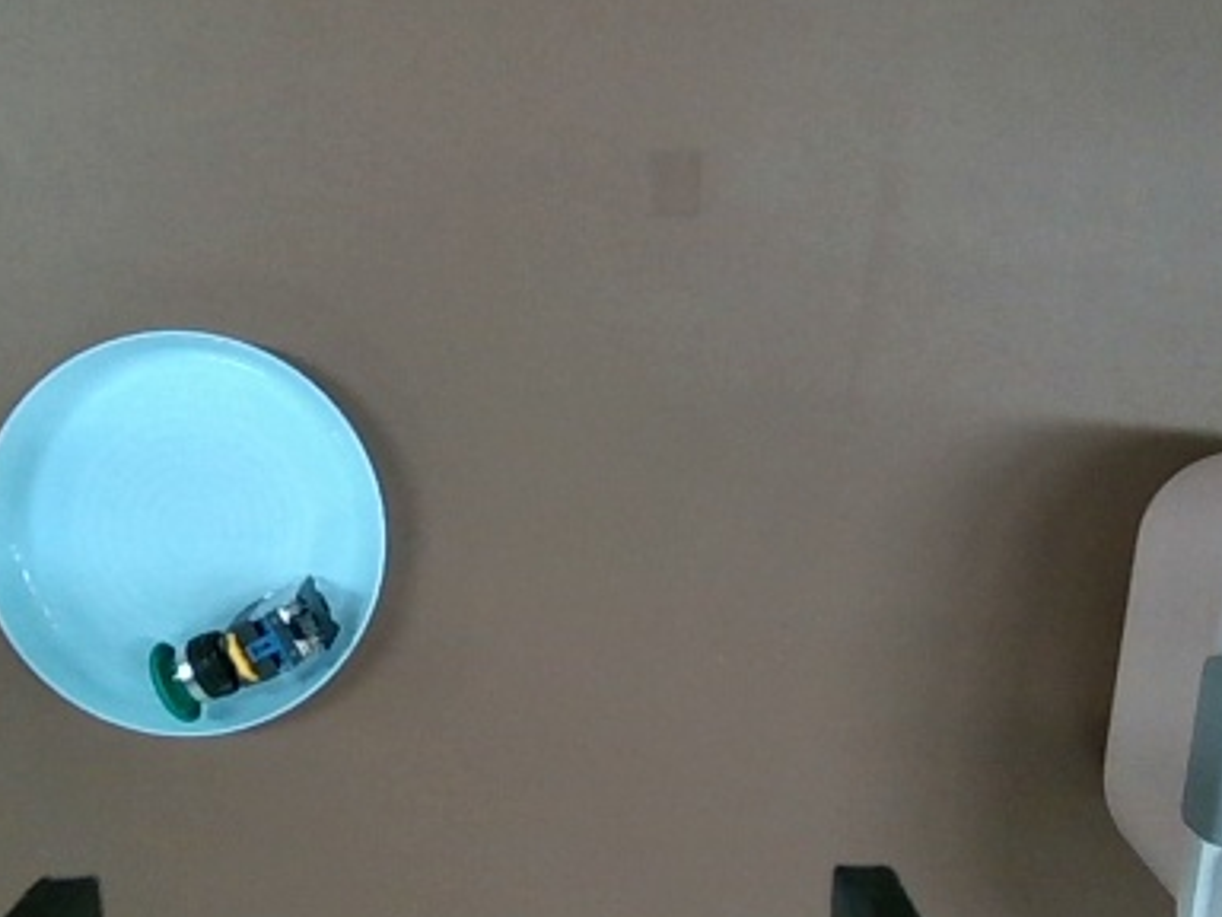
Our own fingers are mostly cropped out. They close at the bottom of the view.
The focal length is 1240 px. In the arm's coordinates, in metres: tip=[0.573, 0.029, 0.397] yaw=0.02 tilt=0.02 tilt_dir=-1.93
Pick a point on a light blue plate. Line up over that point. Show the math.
Light blue plate: pixel (173, 479)
Spot straight below the gripper: (539, 472)
Error right in the picture: about -0.168 m
Error up in the picture: about 0.000 m
Picture right, in the arm's axes = (cos(yaw), sin(yaw)) = (cos(0.02), sin(0.02)) = (1.000, 0.020)
Picture up, in the arm's axes = (-sin(yaw), cos(yaw)) = (-0.020, 1.000)
Move = error right * picture right + error up * picture up = -0.168 * (1.000, 0.020) + 0.000 * (-0.020, 1.000) = (-0.168, -0.003) m
Goal = tip + move = (0.573, 0.029) + (-0.168, -0.003) = (0.405, 0.026) m
Length of the move = sqrt((-0.168)^2 + (-0.003)^2) = 0.168 m
Lined up before moving (within 0.02 m)? 0.168 >= 0.02, so no
